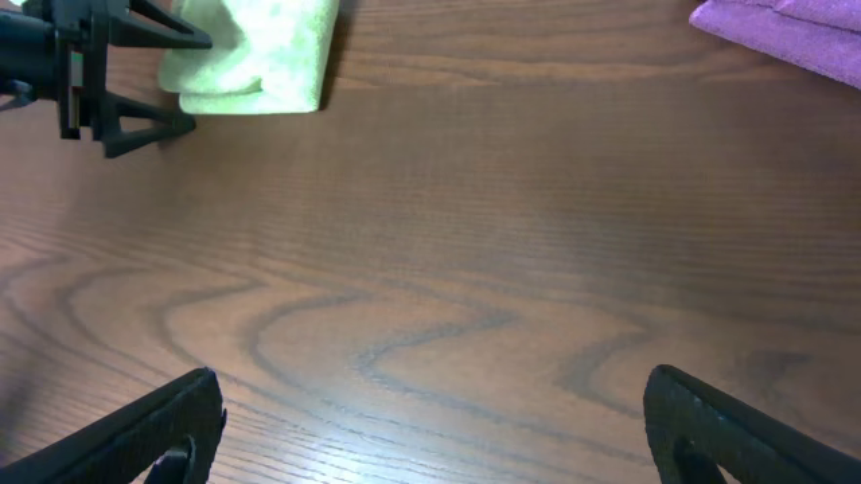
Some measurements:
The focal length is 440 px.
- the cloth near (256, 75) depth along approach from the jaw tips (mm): 322
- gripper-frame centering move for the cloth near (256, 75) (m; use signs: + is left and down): (+0.147, -0.045)
